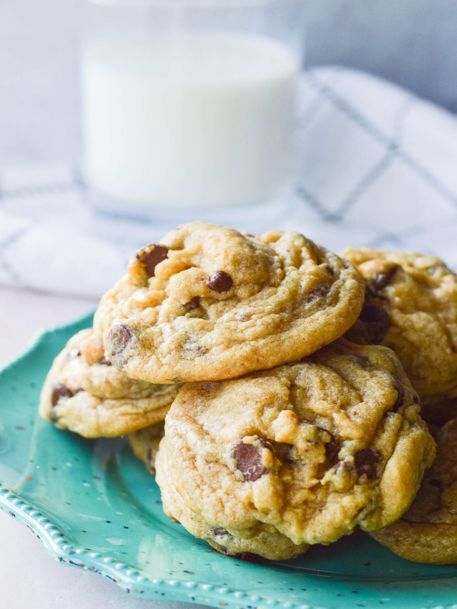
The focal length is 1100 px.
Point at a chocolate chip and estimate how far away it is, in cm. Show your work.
Position in the image: (248, 461)
Endpoints: (239, 441), (258, 478)
Size in the image = sqrt((258 - 239)^2 + (478 - 441)^2) = 42 px
Actual size ≈ 1.0 cm
Distance from the camera = focal length * actual size / size in the image = 1100 * 1.0 / 42 = 26.2 cm
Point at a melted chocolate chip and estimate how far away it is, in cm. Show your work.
Position in the image: (375, 321)
Endpoints: (369, 304), (382, 339)
Size in the image = sqrt((382 - 369)^2 + (339 - 304)^2) = 37 px
Actual size ≈ 1.1 cm
Distance from the camera = focal length * actual size / size in the image = 1100 * 1.1 / 37 = 32.7 cm
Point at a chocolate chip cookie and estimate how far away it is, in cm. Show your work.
Position in the image: (300, 446)
Endpoints: (158, 471), (424, 427)
Size in the image = sqrt((424 - 158)^2 + (471 - 427)^2) = 270 px
Actual size ≈ 6.7 cm
Distance from the camera = focal length * actual size / size in the image = 1100 * 6.7 / 270 = 27.3 cm
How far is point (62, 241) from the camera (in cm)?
47.4
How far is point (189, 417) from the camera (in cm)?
28.2
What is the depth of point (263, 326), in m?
0.284
